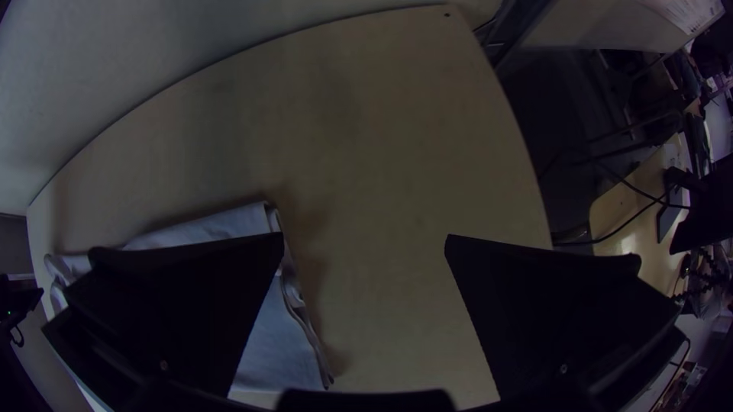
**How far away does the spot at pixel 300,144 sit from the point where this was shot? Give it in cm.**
25 centimetres

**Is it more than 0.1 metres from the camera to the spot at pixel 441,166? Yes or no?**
yes

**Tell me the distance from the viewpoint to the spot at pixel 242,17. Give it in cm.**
23 centimetres

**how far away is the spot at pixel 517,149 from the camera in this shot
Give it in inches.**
10 inches

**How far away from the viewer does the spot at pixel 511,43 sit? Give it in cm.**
41 centimetres

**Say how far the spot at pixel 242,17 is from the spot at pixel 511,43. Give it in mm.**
469 millimetres

